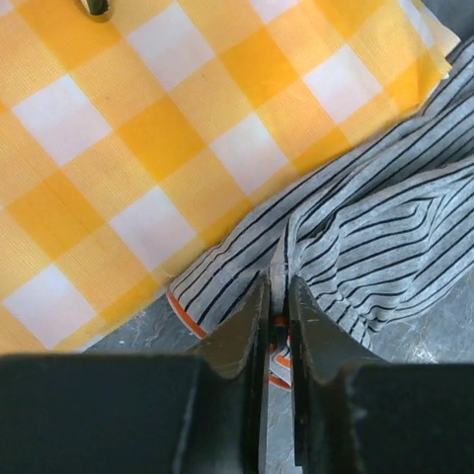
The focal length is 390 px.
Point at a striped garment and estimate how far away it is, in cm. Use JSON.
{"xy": [381, 229], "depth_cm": 16.1}
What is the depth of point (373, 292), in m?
0.169
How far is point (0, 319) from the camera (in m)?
0.146
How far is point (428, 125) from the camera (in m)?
0.167
